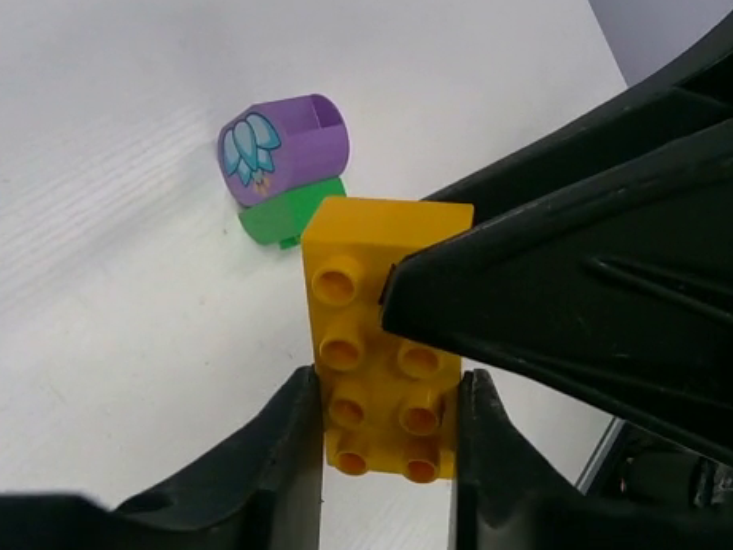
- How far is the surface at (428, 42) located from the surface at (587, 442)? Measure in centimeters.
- 30.1 centimeters
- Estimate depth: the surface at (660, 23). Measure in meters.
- 0.536 meters
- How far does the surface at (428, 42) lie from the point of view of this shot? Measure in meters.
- 0.400 meters
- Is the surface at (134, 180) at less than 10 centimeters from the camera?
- no
